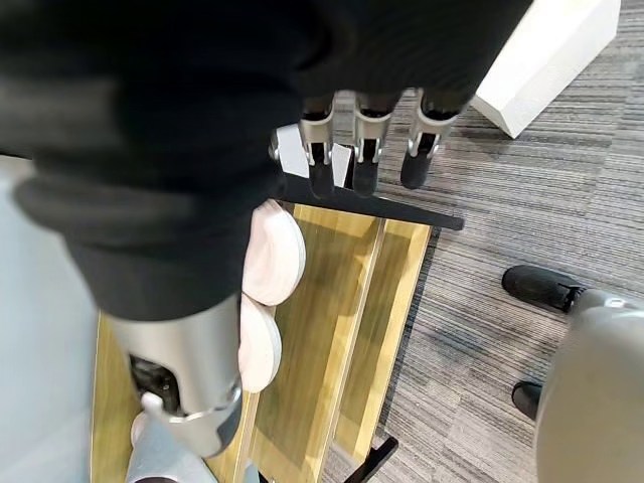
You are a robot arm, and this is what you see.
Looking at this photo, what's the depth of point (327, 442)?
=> Looking through the camera, point (327, 442) is about 19.2 in away.
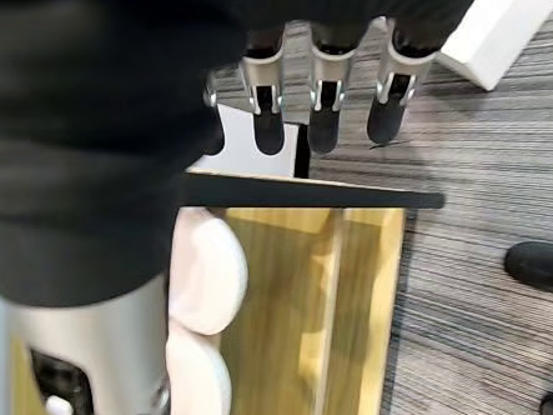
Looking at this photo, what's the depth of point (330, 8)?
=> Looking through the camera, point (330, 8) is about 2.6 in away.
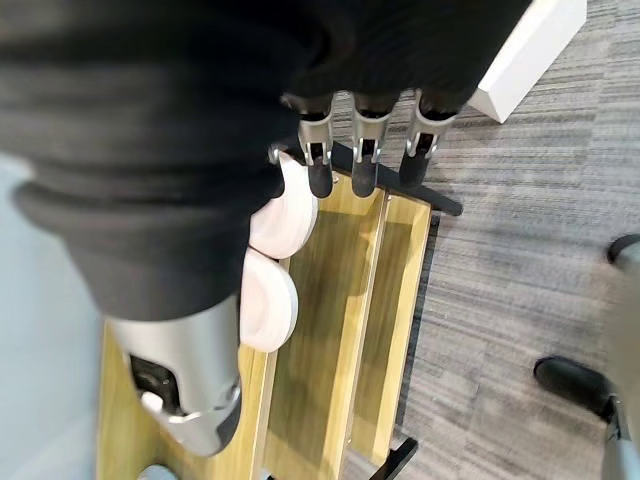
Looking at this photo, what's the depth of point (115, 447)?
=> Looking through the camera, point (115, 447) is about 15.2 in away.
